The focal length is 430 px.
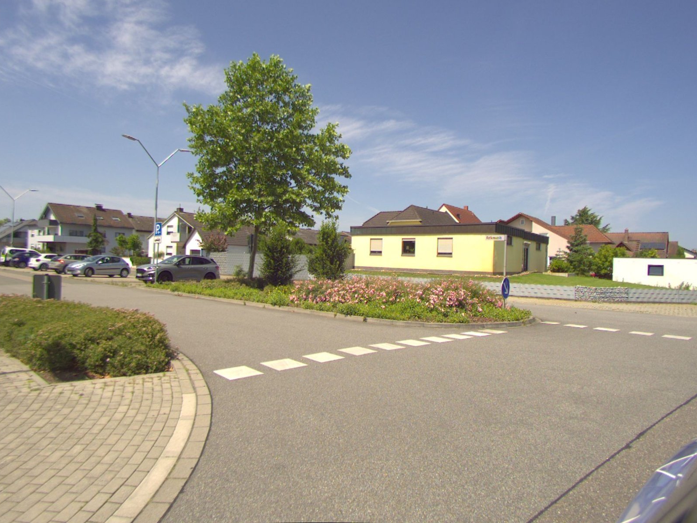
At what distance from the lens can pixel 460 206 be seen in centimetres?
6495

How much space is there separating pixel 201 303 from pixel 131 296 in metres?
3.21

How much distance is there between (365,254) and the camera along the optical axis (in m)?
36.0

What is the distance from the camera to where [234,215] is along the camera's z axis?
18.0 m

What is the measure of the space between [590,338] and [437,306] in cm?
351

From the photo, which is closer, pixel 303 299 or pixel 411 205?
pixel 303 299

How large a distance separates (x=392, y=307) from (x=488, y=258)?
65.5 ft

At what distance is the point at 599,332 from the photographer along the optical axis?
409 inches

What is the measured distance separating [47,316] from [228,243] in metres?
35.2

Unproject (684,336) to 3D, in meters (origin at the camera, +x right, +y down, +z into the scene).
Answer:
(7.59, 1.64, 10.30)

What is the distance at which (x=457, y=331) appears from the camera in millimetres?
9838

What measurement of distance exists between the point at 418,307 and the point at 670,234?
3565 inches

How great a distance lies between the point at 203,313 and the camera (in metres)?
11.1

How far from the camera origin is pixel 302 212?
817 inches

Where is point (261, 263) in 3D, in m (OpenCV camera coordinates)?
(-3.50, 0.07, 17.20)

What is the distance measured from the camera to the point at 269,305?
539 inches

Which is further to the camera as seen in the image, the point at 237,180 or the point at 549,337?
the point at 237,180

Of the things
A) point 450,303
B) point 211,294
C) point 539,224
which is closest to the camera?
point 450,303

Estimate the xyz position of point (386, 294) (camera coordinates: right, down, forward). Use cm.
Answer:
(105, 90, 1225)

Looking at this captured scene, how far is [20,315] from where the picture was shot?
658cm

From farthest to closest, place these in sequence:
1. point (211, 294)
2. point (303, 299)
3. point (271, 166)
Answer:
1. point (271, 166)
2. point (211, 294)
3. point (303, 299)

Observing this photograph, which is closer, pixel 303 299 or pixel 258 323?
pixel 258 323

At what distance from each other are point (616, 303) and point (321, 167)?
47.2 feet
